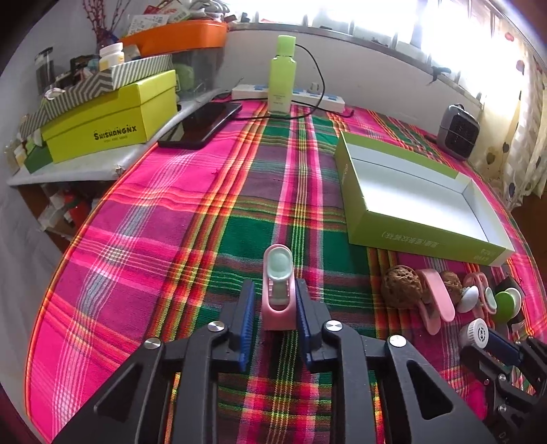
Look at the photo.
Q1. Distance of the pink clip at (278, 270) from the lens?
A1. 11.7 centimeters

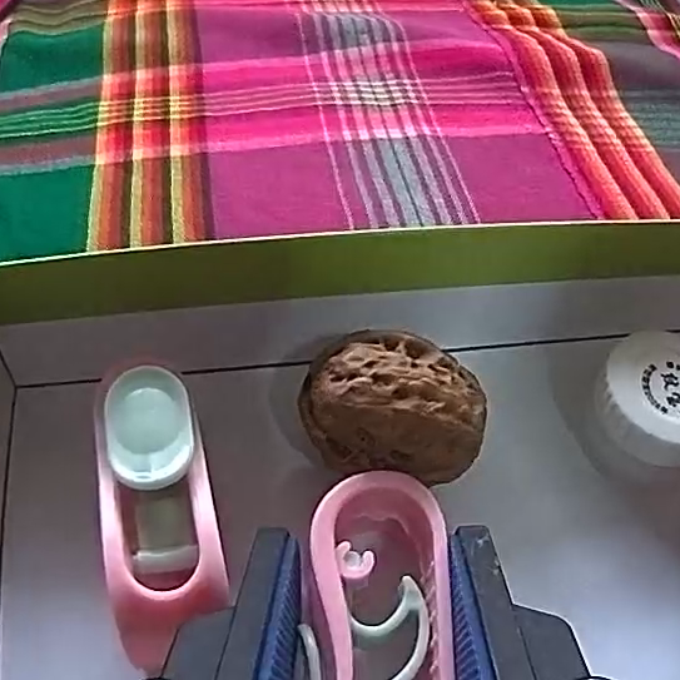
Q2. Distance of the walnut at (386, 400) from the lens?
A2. 12.4 centimeters

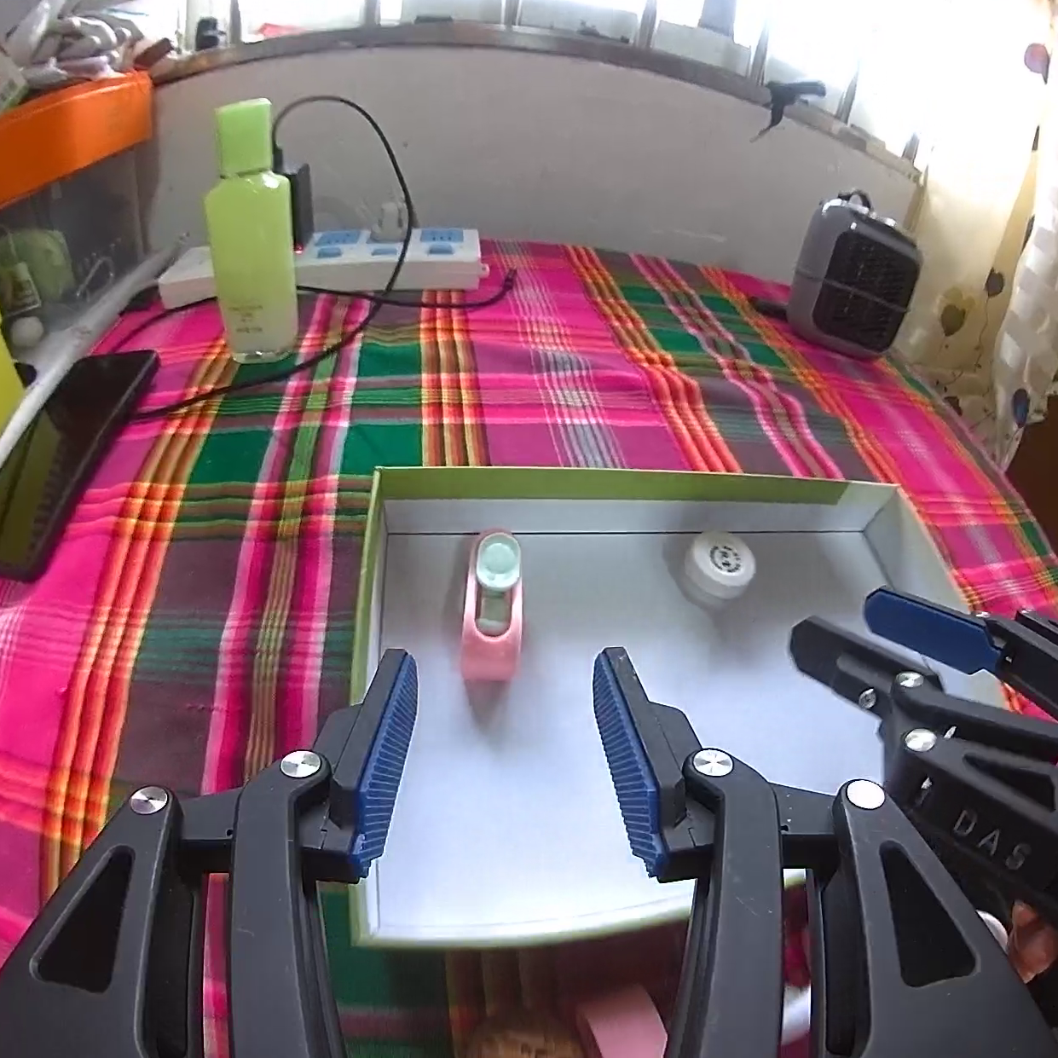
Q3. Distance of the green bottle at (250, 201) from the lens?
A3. 20.7 centimeters

